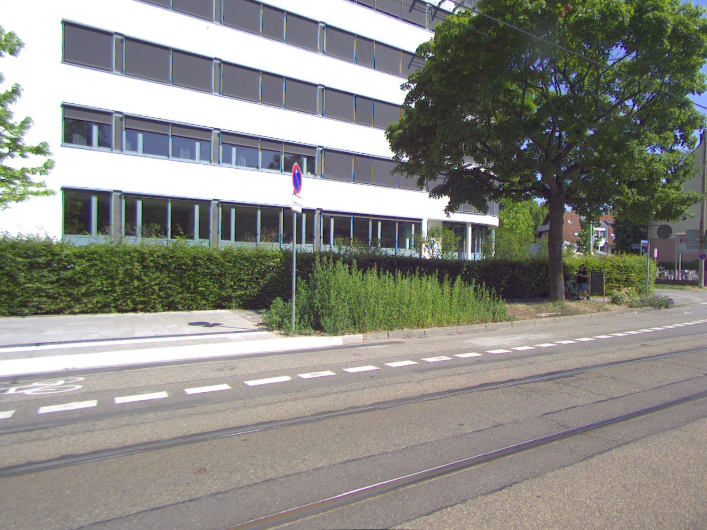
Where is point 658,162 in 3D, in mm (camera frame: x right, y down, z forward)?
(9606, -3088, 13277)

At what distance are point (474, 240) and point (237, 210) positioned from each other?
1539cm

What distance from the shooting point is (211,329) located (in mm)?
8554

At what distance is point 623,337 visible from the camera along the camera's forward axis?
8658 millimetres

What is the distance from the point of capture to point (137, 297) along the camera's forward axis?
11.7 metres

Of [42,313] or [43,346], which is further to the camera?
[42,313]

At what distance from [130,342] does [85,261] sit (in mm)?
4910

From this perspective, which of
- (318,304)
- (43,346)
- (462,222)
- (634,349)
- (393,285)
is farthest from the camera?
(462,222)

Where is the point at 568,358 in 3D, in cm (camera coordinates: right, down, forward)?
(338, 141, 666)

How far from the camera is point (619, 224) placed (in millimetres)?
54964

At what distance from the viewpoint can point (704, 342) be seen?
8.34 metres

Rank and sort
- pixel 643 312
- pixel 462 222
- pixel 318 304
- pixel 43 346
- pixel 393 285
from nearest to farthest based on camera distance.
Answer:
pixel 43 346
pixel 318 304
pixel 393 285
pixel 643 312
pixel 462 222

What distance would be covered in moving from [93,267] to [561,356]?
10789mm

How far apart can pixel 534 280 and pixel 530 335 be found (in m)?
12.6

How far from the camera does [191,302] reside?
12393mm

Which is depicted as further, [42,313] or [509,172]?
[509,172]

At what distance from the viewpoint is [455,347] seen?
7530 millimetres

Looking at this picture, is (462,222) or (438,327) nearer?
(438,327)

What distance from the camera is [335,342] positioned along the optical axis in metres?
8.44

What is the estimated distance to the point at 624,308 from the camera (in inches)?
582

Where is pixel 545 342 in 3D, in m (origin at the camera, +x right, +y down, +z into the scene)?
(3.64, 1.41, 8.05)

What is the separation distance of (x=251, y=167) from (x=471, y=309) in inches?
543

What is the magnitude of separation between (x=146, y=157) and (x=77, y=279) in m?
9.32
